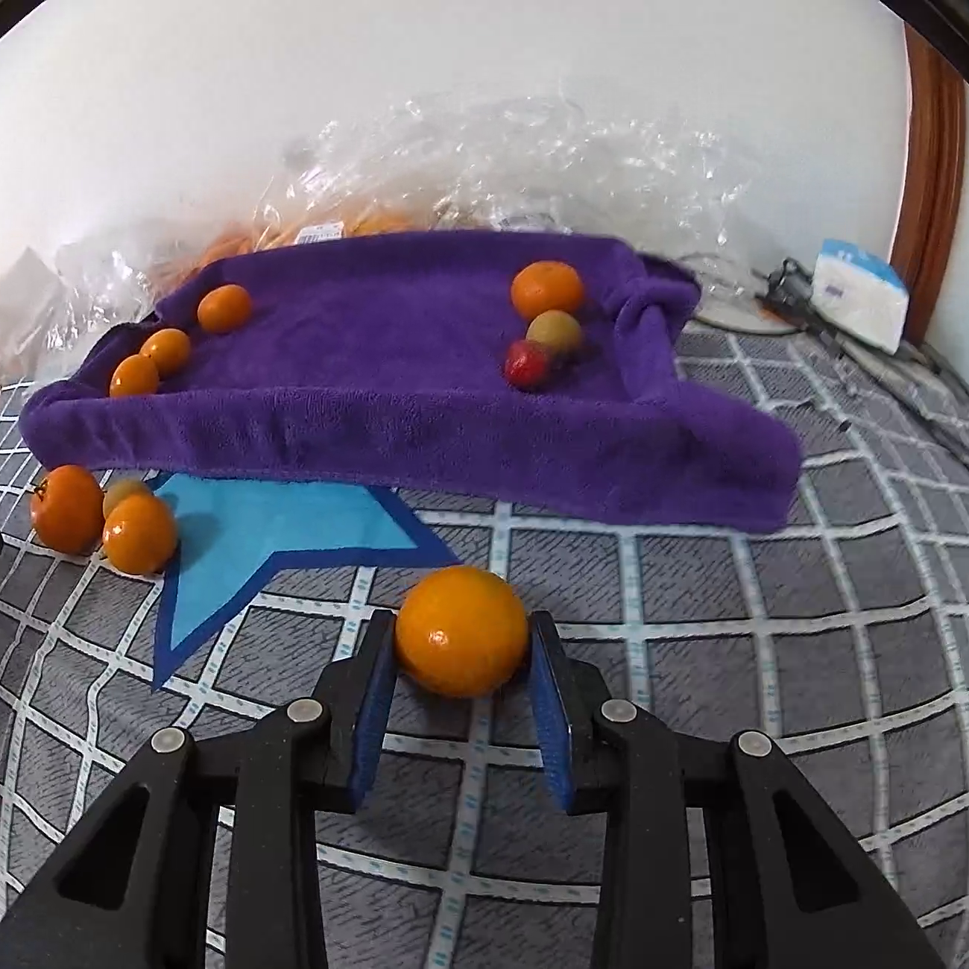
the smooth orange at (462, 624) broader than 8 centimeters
No.
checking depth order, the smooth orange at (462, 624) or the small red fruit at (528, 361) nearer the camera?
smooth orange
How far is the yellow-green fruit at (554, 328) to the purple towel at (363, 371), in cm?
9.5
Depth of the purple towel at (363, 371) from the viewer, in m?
0.220
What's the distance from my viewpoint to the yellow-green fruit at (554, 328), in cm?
19.8
